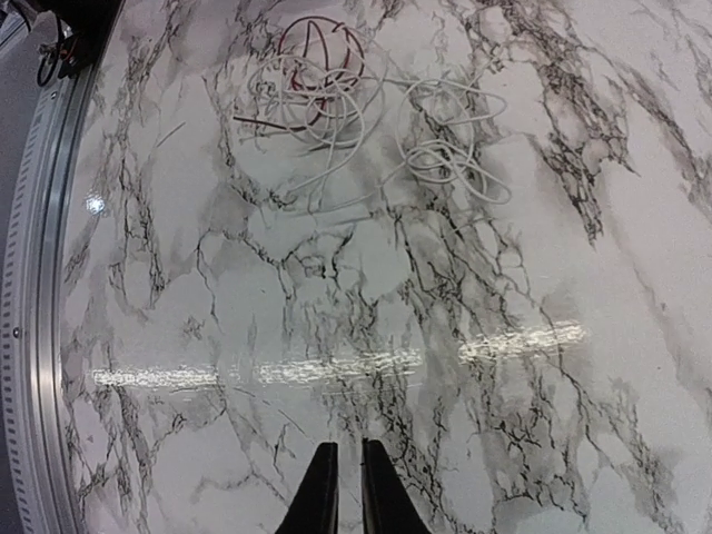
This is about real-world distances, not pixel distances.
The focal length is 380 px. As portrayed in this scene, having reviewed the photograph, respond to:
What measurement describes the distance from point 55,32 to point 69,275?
0.44 meters

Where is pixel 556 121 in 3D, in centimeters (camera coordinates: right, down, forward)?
(12.5, -8.5, 19.5)

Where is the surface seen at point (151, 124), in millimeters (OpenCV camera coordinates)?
(-158, -114, 271)

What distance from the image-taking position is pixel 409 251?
200mm

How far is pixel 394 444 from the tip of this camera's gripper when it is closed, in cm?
9.9

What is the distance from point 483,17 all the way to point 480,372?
0.772 ft

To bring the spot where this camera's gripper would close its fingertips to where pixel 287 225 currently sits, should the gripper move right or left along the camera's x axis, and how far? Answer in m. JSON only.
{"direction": "left", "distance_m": 0.035}

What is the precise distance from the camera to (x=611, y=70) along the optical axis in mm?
193

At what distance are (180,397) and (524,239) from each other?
0.22 meters

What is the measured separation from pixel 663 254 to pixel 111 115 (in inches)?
17.12

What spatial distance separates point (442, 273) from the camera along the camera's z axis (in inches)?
7.63

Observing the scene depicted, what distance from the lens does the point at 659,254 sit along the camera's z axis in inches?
6.52

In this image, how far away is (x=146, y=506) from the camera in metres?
0.20

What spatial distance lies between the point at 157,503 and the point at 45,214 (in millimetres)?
281

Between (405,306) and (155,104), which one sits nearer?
(405,306)

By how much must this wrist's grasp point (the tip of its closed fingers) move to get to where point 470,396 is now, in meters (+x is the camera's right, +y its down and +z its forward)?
(0.060, 0.014, 0.084)

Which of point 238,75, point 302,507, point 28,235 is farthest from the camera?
point 28,235

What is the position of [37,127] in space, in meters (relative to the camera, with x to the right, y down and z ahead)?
(-0.370, -0.164, 0.335)

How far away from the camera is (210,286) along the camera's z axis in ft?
0.73

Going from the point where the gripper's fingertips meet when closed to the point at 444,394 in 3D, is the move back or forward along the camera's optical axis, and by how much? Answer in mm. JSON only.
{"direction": "forward", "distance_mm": 87}

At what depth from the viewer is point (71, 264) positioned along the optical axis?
26.2 cm

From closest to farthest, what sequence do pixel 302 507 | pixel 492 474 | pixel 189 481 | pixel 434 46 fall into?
pixel 302 507, pixel 492 474, pixel 189 481, pixel 434 46

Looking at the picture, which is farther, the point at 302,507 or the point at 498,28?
the point at 498,28

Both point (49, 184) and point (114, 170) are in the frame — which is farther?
point (49, 184)

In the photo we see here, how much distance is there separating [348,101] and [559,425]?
22.3 cm

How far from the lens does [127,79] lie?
298mm

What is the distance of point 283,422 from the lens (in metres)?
0.20
